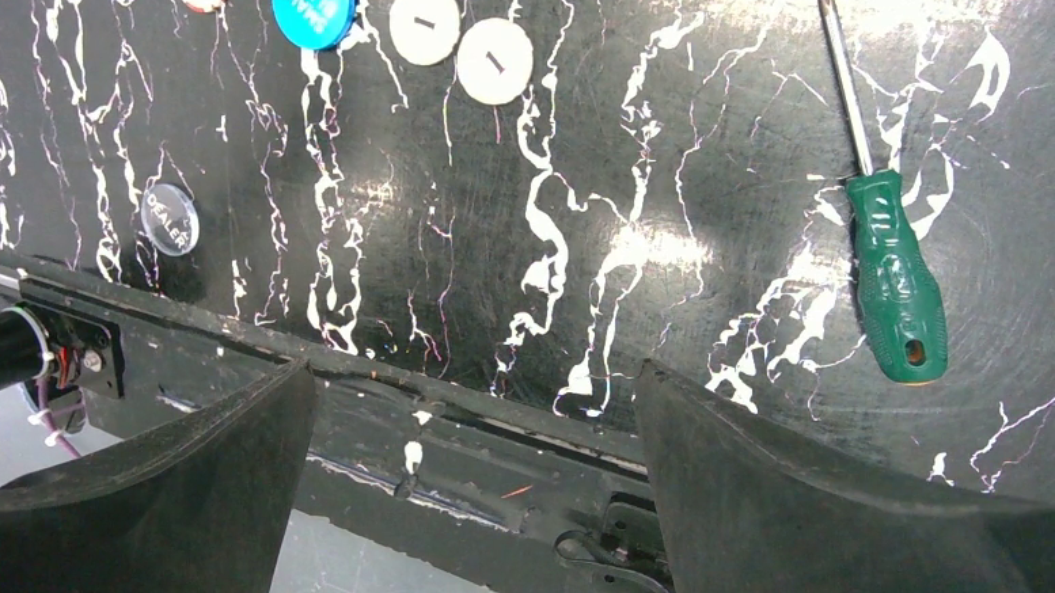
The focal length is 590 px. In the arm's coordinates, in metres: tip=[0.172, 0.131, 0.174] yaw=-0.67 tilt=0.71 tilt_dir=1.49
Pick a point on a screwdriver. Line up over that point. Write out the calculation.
Screwdriver: at (900, 301)
Going straight down, the gripper lands at: (614, 243)
Offset right in the picture ≈ 0.118 m
Offset up in the picture ≈ -0.009 m
Picture right, in the arm's axes = (cos(yaw), sin(yaw)) = (cos(-0.67), sin(-0.67)) = (0.784, -0.621)
Picture up, in the arm's axes = (-sin(yaw), cos(yaw)) = (0.621, 0.784)
Move = offset right × picture right + offset up × picture up = 0.118 × (0.784, -0.621) + (-0.009) × (0.621, 0.784) = (0.087, -0.080) m
Target = tip + move = (0.172, 0.131) + (0.087, -0.080) = (0.259, 0.051) m
Length of the move = √(0.087² + (-0.080)²) = 0.118 m
Lined up already (within 0.02 m)? 0.118 ≥ 0.02, so no
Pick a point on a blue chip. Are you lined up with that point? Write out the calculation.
Blue chip: at (300, 10)
Going straight down, the gripper lands at: (614, 243)
Offset right in the picture ≈ -0.172 m
Offset up in the picture ≈ 0.115 m
Picture right, in the arm's axes = (cos(yaw), sin(yaw)) = (cos(-0.67), sin(-0.67)) = (0.784, -0.621)
Picture up, in the arm's axes = (-sin(yaw), cos(yaw)) = (0.621, 0.784)
Move = offset right × picture right + offset up × picture up = -0.172 × (0.784, -0.621) + 0.115 × (0.621, 0.784) = (-0.063, 0.197) m
Target = tip + move = (0.172, 0.131) + (-0.063, 0.197) = (0.109, 0.328) m
Length of the move = √((-0.063)² + 0.197²) = 0.207 m
Lined up (within 0.02 m)? 0.207 ≥ 0.02, so no
